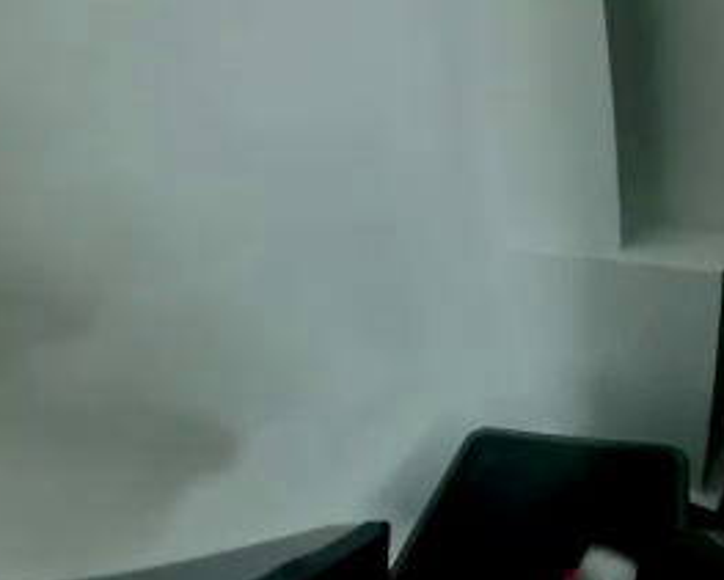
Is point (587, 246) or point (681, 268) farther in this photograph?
point (587, 246)

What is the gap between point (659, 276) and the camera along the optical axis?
294mm

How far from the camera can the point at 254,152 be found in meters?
0.326

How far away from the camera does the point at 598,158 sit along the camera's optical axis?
32.3 centimetres

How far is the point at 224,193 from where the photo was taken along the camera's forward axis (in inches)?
12.59

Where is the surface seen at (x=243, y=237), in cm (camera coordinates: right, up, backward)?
(-9.0, 3.9, -33.2)

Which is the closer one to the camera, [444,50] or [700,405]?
[700,405]

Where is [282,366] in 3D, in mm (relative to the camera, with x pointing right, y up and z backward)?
(-68, -63, -359)

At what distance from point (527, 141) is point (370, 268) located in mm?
198

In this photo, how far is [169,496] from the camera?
0.315 metres

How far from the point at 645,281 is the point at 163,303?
389mm

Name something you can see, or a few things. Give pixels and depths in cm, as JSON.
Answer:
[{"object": "white wall", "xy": [202, 196], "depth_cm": 31.2}]

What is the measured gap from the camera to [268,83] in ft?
1.051

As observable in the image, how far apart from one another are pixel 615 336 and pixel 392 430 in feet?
0.835

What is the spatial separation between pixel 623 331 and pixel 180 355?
0.388 m

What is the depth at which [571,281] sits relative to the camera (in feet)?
1.244

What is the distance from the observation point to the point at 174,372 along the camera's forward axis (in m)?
0.315

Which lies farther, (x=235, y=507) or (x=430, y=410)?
(x=430, y=410)
